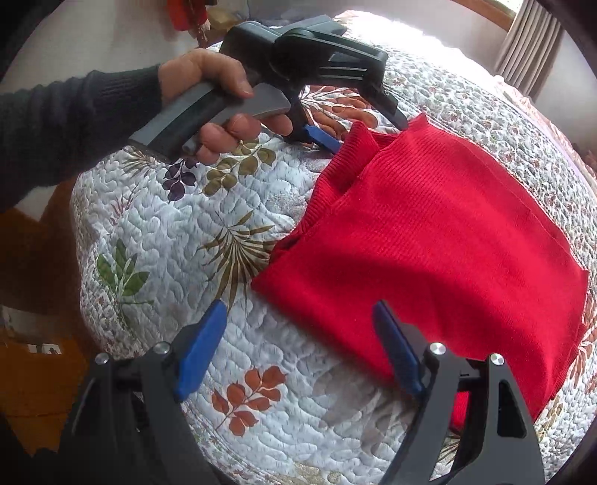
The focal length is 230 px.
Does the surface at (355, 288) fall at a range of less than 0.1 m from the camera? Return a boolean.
false
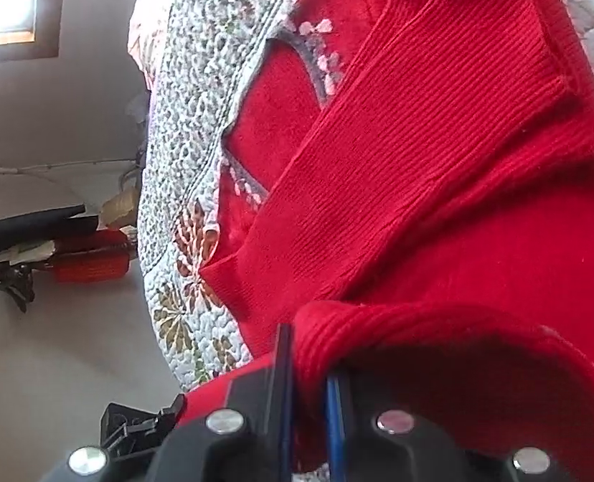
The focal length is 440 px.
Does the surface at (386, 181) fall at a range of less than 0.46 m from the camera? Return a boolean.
true
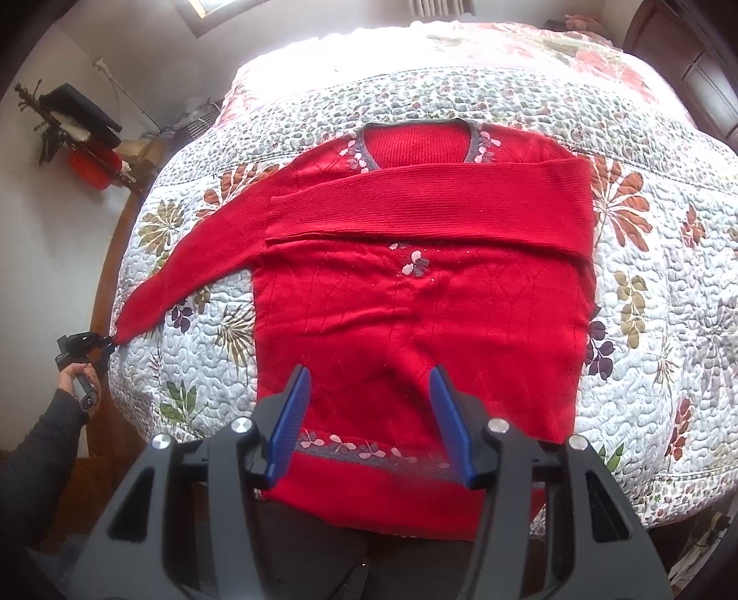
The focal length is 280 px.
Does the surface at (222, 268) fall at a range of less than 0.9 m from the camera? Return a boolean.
true
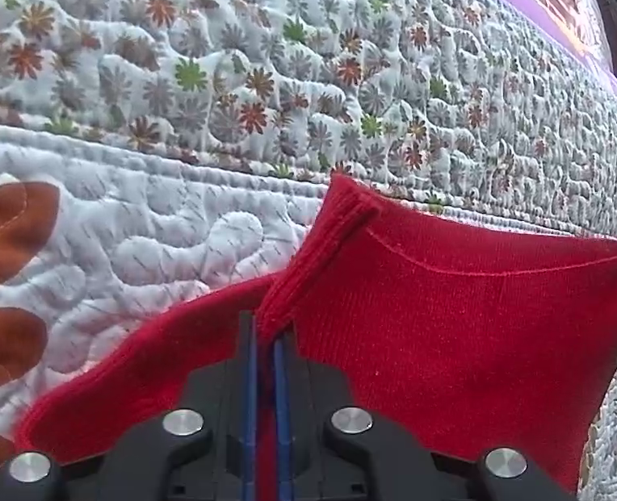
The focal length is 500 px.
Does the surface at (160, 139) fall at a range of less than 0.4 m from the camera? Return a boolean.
true
